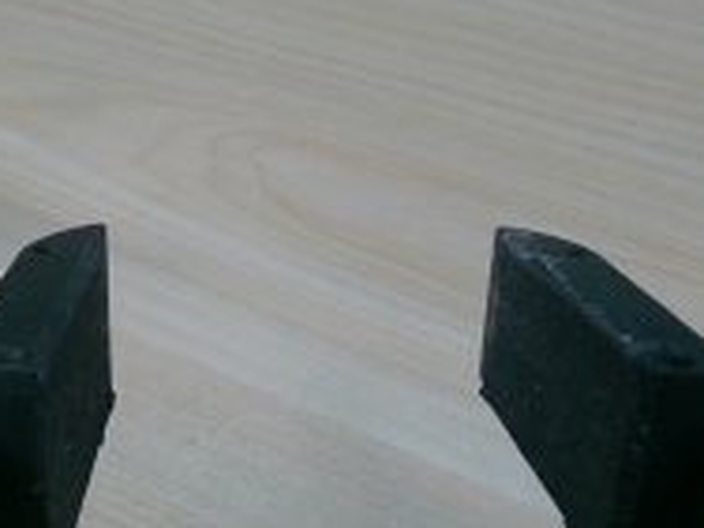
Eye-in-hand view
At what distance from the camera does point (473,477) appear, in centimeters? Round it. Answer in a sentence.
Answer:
The estimated depth of point (473,477) from the camera is 17 centimeters.
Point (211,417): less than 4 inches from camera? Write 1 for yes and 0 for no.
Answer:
0
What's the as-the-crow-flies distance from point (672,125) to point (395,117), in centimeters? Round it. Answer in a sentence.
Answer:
The real-world distance between point (672,125) and point (395,117) is approximately 8 centimeters.
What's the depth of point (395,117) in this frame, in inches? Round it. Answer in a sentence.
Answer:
Along the camera's viewing axis, point (395,117) is 10 inches out.
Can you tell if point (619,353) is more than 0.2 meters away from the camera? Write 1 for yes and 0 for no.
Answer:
0
